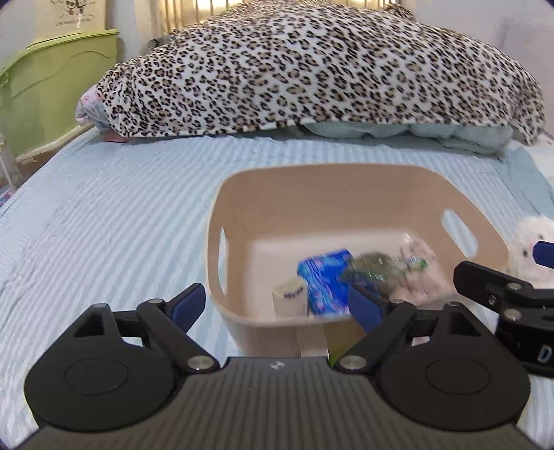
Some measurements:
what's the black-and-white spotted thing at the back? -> a leopard-print blanket
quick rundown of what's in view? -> A beige basket with small items in it, a spotted blanket, a light blue striped sheet, a green bin and the black gripper.
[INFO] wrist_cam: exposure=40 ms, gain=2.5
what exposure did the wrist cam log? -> 40 ms
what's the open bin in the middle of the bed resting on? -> a light blue striped sheet
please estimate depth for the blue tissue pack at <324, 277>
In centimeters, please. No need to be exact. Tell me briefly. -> Around 28 centimeters.
